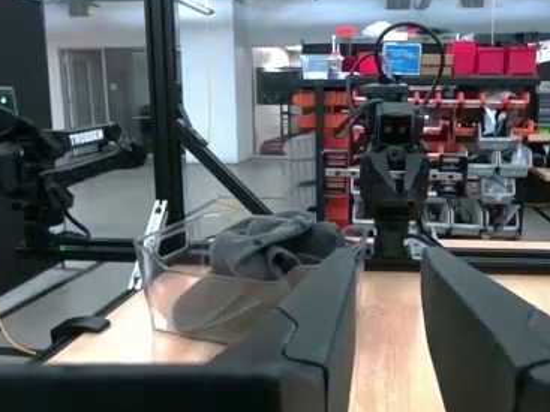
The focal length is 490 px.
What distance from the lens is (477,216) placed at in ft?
7.37

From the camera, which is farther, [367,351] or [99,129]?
[99,129]

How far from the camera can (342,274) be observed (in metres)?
0.09

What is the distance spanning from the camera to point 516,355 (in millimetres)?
59

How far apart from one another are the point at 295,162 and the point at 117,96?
9.567ft

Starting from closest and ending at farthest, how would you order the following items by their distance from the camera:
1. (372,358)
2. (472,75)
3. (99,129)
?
(372,358) < (99,129) < (472,75)

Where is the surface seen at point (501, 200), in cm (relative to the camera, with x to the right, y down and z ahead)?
(105.1, -2.6, 213.4)

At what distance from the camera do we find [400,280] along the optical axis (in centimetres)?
71.9

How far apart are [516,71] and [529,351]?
2368 millimetres

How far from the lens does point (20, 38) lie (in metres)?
3.04

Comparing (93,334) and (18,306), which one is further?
(18,306)

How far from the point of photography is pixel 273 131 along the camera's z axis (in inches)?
206.00

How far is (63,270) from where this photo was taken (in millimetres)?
3608

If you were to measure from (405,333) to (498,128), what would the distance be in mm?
1849

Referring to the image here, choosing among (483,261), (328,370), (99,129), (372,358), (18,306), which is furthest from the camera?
(18,306)

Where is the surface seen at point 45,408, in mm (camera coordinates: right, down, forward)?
(-16, 15, 38)

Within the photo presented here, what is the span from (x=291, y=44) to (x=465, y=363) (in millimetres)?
5320

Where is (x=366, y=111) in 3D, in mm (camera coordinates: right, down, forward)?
(124, -127, 637)

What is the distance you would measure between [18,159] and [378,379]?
664 mm

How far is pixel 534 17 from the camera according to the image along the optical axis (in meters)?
4.46

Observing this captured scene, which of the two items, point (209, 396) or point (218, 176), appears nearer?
point (209, 396)

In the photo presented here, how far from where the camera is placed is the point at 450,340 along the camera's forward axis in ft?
0.27

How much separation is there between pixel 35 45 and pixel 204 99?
224.1 cm
